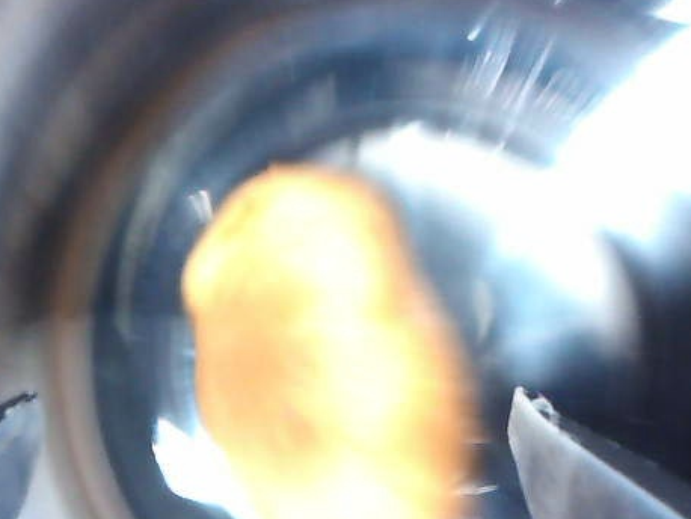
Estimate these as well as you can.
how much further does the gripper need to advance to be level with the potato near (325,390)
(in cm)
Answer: ~2.0 centimeters
